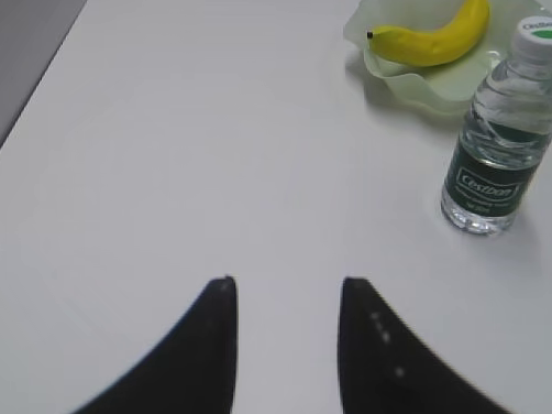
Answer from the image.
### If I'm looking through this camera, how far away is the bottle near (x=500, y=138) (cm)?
35.8 cm

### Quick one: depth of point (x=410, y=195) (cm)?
46.3 cm

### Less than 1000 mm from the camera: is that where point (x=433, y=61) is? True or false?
true

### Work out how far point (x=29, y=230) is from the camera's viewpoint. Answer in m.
0.449 m

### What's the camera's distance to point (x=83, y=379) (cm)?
37.0 cm

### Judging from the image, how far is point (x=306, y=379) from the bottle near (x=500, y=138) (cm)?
20.5 cm

